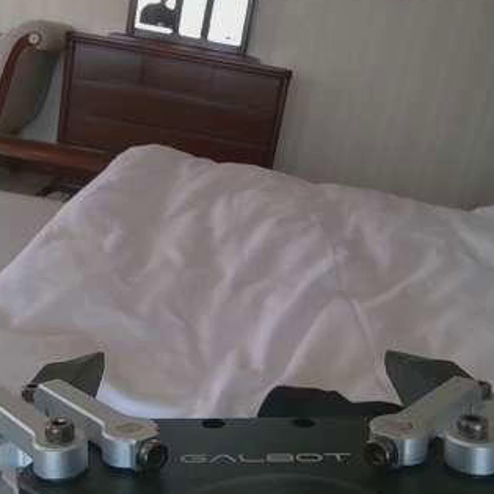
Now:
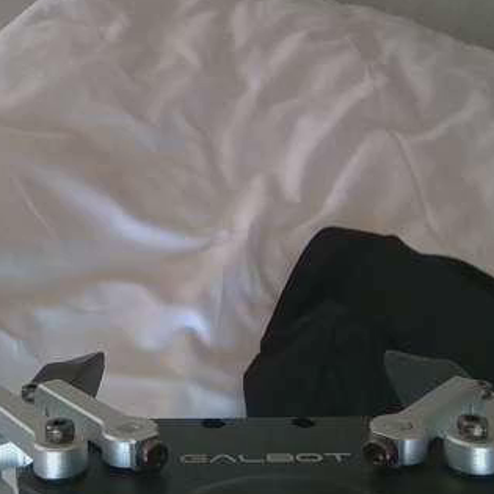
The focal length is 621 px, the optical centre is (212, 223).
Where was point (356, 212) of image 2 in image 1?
[313, 373]
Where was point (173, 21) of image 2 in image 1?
[160, 225]
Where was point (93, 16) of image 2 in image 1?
[93, 231]
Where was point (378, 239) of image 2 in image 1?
[318, 394]
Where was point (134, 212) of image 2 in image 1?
[127, 392]
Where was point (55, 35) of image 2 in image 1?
[63, 253]
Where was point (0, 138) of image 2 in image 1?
[23, 345]
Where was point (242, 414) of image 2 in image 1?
out of view
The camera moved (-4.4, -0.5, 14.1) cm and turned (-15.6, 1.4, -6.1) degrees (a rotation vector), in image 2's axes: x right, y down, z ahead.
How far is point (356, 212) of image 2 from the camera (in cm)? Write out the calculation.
In image 1: (313, 373)
Lens distortion: small
With the camera's turn undone = (313, 373) rotated by (15.6, -1.4, 6.1) degrees = (288, 210)
Parallax in x = 288 - 356 = -68 px
Pixels from centre = 288 - 212 = 76 px
Depth = (focal length * move right - pixels from centre * move ahead) / parallax = (621 * (-4.4) - 76 * 14.1) / (-68) = (-2732.4 - 1071.6) / (-68) = -3804 / (-68) = 55.9 cm
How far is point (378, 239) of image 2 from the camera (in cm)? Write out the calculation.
In image 1: (318, 394)
Lens distortion: small
With the camera's turn undone = (318, 394) rotated by (15.6, -1.4, 6.1) degrees = (290, 230)
Parallax in x = 290 - 378 = -88 px
Pixels from centre = 290 - 212 = 78 px
Depth = (focal length * move right - pixels from centre * move ahead) / parallax = (621 * (-4.4) - 78 * 14.1) / (-88) = (-2732.4 - 1099.8) / (-88) = -3832.2 / (-88) = 43.5 cm
